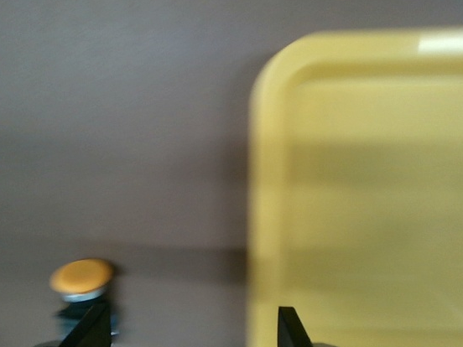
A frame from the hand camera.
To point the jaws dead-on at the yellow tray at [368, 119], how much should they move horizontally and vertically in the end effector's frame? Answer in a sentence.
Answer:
Shift it 0.114 m to the right and 0.107 m up.
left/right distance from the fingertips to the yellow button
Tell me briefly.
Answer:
Estimate: 0.092 m to the left.
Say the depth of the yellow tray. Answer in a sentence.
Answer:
The depth is 0.220 m.
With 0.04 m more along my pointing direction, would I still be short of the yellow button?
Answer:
Yes
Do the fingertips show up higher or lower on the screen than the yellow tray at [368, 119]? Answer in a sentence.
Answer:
The fingertips are lower in the photo.
